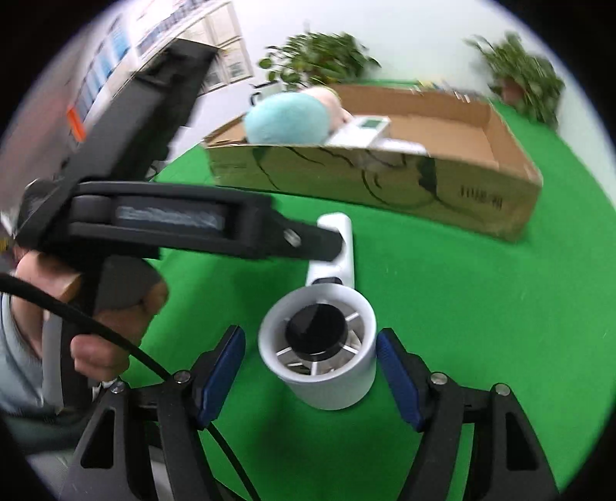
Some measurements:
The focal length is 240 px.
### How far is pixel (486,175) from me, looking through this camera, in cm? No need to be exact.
16 cm

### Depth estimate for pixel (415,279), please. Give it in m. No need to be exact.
0.20 m

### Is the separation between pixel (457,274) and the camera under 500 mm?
yes

